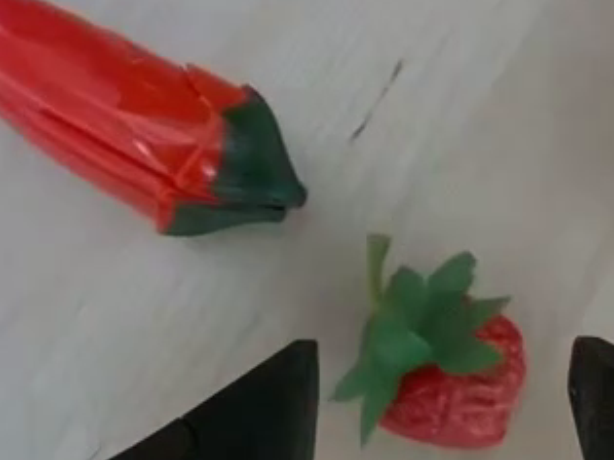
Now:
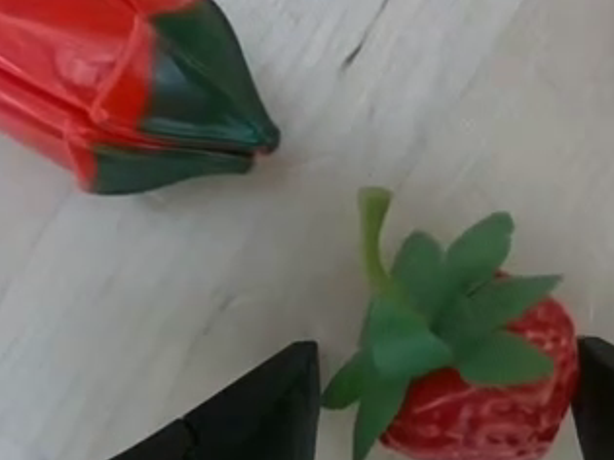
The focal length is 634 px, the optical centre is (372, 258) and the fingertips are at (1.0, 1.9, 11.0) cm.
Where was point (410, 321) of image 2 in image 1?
[403, 329]
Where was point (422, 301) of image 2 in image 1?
[409, 315]
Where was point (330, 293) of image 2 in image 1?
[336, 315]
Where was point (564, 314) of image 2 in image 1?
[513, 328]
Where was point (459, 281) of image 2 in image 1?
[437, 301]
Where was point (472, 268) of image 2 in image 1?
[446, 292]
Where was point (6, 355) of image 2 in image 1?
[79, 360]
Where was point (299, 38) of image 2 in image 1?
[318, 116]
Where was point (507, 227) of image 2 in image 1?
[471, 262]
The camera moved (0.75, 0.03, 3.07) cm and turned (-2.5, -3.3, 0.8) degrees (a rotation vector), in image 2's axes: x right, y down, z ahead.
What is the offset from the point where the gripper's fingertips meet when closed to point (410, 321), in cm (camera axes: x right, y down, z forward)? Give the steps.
In image 1: (403, 329)
Lens distortion: small
With the camera's turn undone = (403, 329) rotated by (2.5, 3.3, -0.8) degrees = (440, 301)
Shift in x = 440 - 410 = 30 px
Pixels from centre = 440 - 372 = 68 px
Depth = (focal length * move right - pixels from centre * move ahead) / shift = (634 * 0.75 - 68 * 3.07) / 30 = (475.5 - 208.76) / 30 = 266.74 / 30 = 8.9 cm
Right of the camera = (x - centre x) * depth / focal length = (410 - 372) * 8.9 / 634 = 0.5 cm
Down from the camera = (y - centre y) * depth / focal length = (321 - 258) * 8.9 / 634 = 0.9 cm
From the fingertips = (right, down, depth) - fingertips = (0.5, 0.9, 8.9) - (1.0, 1.9, 11.0) = (-0.5, -1.0, -2.1) cm
Between the fingers? maybe
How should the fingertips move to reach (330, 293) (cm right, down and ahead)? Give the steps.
In image 1: (336, 315)
Lens distortion: small
With the camera's turn undone = (336, 315) rotated by (2.5, 3.3, -0.8) degrees = (373, 287)
Shift in x = 373 - 330 = 43 px
Pixels from centre = 373 - 372 = 1 px
Depth = (focal length * move right - pixels from centre * move ahead) / shift = (634 * 0.75 - 1 * 3.07) / 43 = (475.5 - 3.07) / 43 = 472.43 / 43 = 11.0 cm
Right of the camera = (x - centre x) * depth / focal length = (330 - 372) * 11.0 / 634 = -0.7 cm
Down from the camera = (y - centre y) * depth / focal length = (293 - 258) * 11.0 / 634 = 0.6 cm
From the fingertips = (right, down, depth) - fingertips = (-0.7, 0.6, 11.0) - (1.0, 1.9, 11.0) = (-1.7, -1.3, 0.0) cm
Between the fingers? maybe
